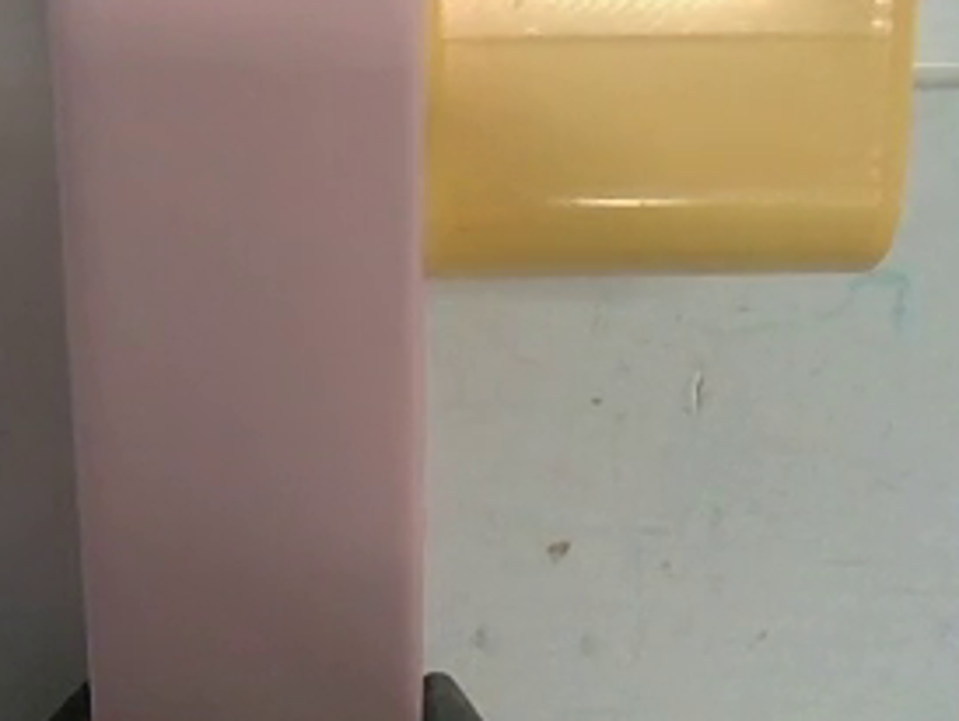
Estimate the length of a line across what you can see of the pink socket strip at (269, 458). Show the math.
Physical size ≈ 2.6 cm
Opposite edges: (78, 458), (421, 458)
Size in pixels = 421 - 78 = 343 px
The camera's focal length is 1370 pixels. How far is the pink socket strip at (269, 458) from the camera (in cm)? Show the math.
Distance from the camera = focal length · physical size / size in pixels = 1370 · 2.6 / 343 = 10.4 cm
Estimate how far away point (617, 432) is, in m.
0.181
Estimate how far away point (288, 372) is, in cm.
10.2
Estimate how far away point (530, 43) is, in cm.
11.7
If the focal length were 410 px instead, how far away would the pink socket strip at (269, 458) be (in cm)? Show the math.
Distance from the camera = focal length · physical size / size in pixels = 410 · 2.6 / 343 = 3.1 cm
